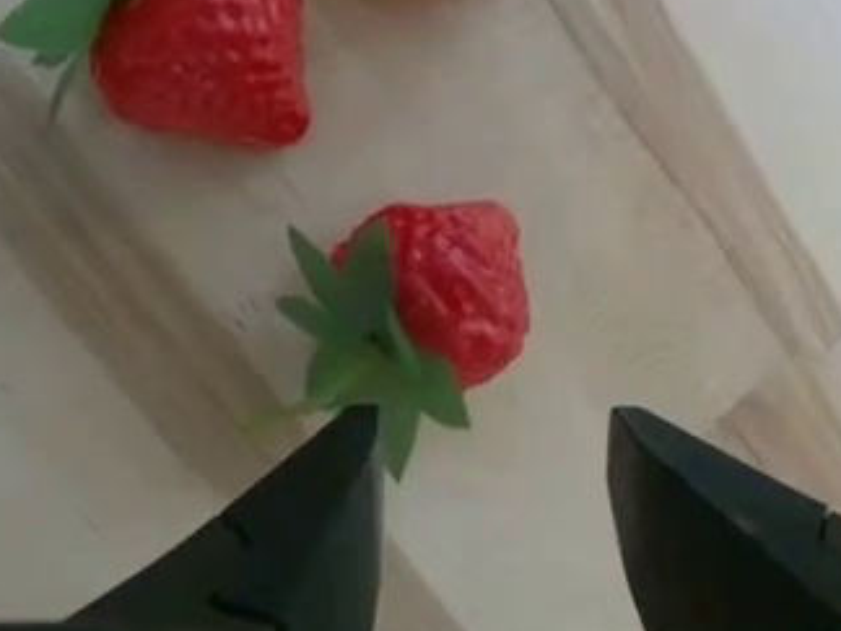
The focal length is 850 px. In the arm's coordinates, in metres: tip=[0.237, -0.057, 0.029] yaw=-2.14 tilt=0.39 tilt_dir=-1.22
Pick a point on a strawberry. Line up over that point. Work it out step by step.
Strawberry: at (439, 289)
Spot straight below the gripper: (457, 402)
Offset right in the image ≈ -0.005 m
Offset up in the image ≈ 0.018 m
Image right, in the arm's axes = (cos(yaw), sin(yaw)) = (cos(-2.14), sin(-2.14)) = (-0.539, -0.842)
Image up, in the arm's axes = (-sin(yaw), cos(yaw)) = (0.842, -0.539)
Move = offset right × image right + offset up × image up = -0.005 × (-0.539, -0.842) + 0.018 × (0.842, -0.539) = (0.018, -0.005) m
Target = tip + move = (0.237, -0.057) + (0.018, -0.005) = (0.255, -0.062) m
Length of the move = √(0.018² + (-0.005)²) = 0.019 m
Lined up before moving (within 0.02 m)? 0.019 < 0.02, so yes
